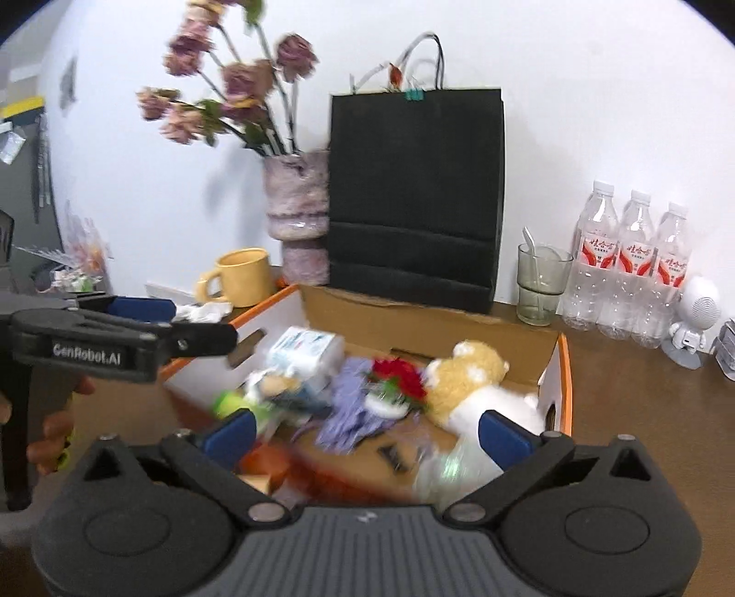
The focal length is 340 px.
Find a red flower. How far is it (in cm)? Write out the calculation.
Position in the image: (396, 369)
Opposite edges: (375, 360), (424, 389)
Span in pixels = √((424 - 375)² + (389 - 360)²) = 57 px
Physical span ≈ 5.1 cm
Depth = focal length × physical span / span in pixels = 340 × 5.1 / 57 = 30.4 cm
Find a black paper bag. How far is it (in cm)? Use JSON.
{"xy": [417, 172], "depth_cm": 41.7}
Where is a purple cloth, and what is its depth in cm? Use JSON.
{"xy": [350, 424], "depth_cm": 28.5}
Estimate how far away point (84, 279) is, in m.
1.188
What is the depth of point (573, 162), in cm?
39.5
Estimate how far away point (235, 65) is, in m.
0.342
